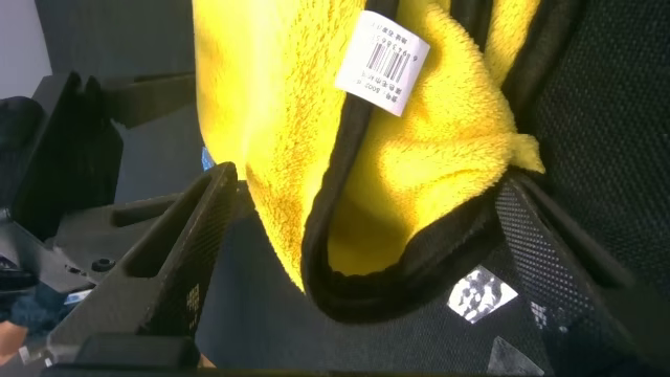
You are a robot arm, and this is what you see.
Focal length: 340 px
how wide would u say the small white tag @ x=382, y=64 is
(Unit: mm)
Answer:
~21 mm.
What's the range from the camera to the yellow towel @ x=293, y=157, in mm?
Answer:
~110 mm.
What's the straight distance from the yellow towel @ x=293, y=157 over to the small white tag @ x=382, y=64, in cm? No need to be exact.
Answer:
~4 cm.
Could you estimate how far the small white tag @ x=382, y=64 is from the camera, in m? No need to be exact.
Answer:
~0.10 m.
